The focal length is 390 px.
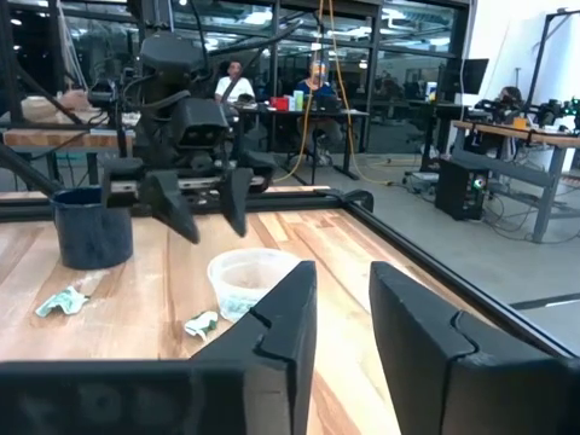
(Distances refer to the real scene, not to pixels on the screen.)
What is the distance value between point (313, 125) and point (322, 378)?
351.5 cm

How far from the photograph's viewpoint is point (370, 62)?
4.454m

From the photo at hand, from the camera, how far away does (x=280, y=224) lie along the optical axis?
0.711 meters

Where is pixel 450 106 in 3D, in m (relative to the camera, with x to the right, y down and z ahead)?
(1.439, -0.993, 3.455)

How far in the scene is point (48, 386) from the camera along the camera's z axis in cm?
3.7

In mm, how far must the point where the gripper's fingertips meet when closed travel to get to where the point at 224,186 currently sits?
315

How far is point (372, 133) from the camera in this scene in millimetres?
4749

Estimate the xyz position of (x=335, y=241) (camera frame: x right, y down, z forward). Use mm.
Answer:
(75, 39, 649)

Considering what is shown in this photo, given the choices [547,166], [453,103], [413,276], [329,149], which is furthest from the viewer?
[329,149]

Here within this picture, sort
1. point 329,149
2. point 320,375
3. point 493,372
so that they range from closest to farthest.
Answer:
point 493,372 < point 320,375 < point 329,149

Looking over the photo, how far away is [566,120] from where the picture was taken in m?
2.798

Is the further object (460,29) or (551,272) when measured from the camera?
(460,29)

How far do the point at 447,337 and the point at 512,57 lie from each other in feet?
15.416

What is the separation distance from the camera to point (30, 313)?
1.398ft

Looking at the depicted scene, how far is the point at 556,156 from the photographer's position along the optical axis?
8.820ft

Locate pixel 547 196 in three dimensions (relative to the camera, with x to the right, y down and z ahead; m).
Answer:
(1.861, -0.153, 2.727)

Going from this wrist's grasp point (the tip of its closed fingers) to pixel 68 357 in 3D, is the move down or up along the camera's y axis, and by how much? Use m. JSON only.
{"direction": "down", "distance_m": 0.108}

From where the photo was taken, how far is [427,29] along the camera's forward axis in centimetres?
451.2

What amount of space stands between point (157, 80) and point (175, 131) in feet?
0.158

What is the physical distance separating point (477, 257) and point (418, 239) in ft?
1.348

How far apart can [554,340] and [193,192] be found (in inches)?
15.74

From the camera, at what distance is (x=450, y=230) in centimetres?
296.5

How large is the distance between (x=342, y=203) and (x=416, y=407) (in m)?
0.752

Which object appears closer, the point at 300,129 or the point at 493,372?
the point at 493,372

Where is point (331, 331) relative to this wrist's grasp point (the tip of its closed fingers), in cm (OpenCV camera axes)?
(2.7, 10.3, 31.0)

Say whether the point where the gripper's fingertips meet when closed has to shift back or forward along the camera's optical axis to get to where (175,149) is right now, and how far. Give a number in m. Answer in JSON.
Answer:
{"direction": "forward", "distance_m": 0.273}
